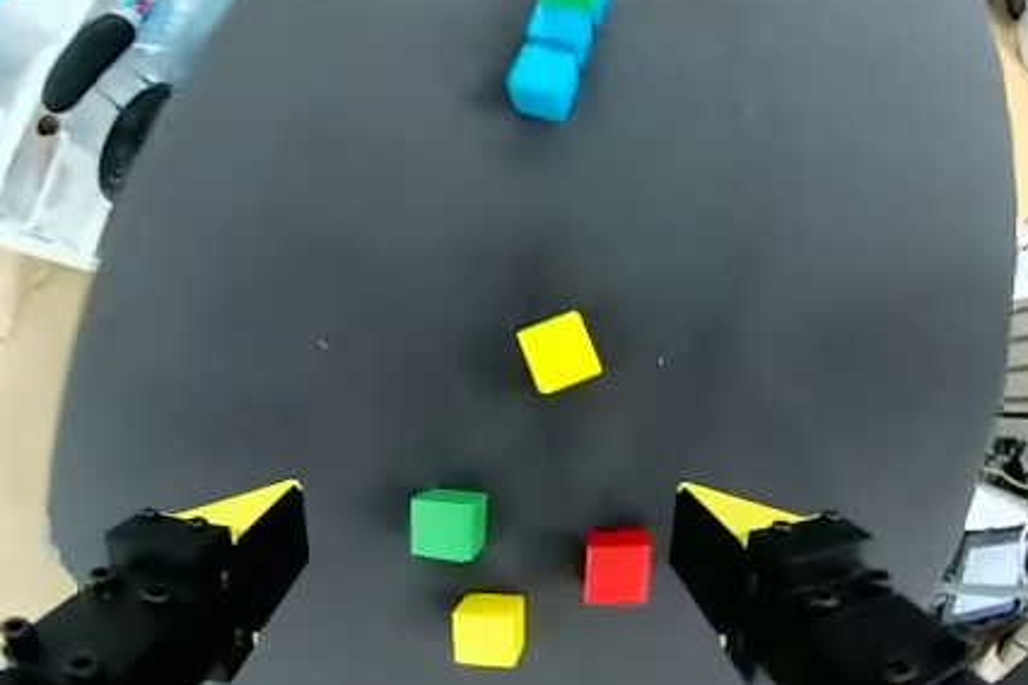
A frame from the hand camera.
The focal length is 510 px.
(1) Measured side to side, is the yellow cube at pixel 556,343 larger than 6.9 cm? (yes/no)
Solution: no
